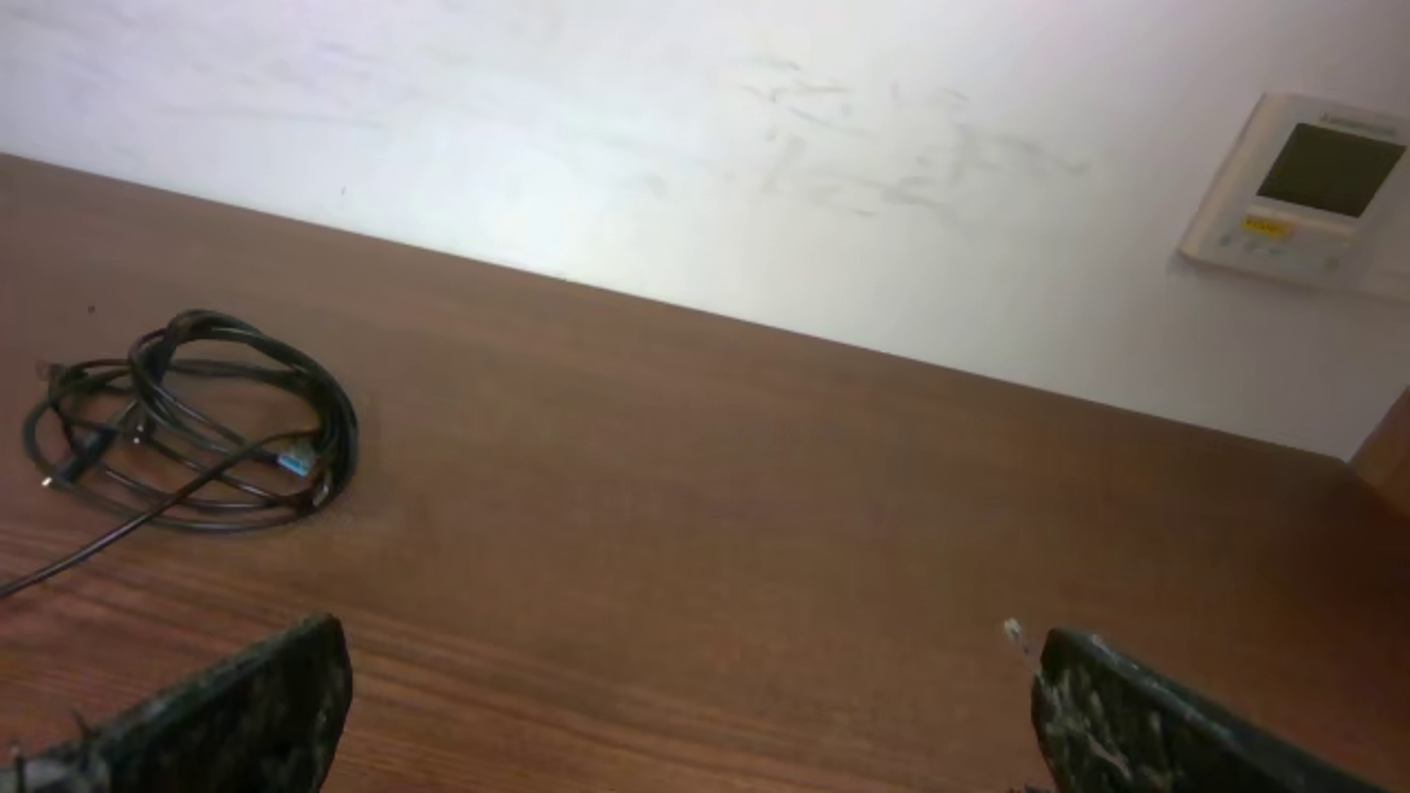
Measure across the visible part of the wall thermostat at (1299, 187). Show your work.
Real size ≈ 12.9 cm
Edges: (1280, 276), (1319, 99)
Size in pixels = √((1319 − 1280)² + (276 − 99)²) = 181 px
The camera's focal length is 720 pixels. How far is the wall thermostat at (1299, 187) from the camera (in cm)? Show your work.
Depth = focal length × real size ÷ size in pixels = 720 × 12.9 ÷ 181 = 51.3 cm
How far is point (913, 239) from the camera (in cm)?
58.7
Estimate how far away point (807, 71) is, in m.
0.536
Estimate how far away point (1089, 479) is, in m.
0.510
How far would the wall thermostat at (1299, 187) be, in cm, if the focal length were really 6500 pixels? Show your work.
Depth = focal length × real size ÷ size in pixels = 6500 × 12.9 ÷ 181 = 463.3 cm
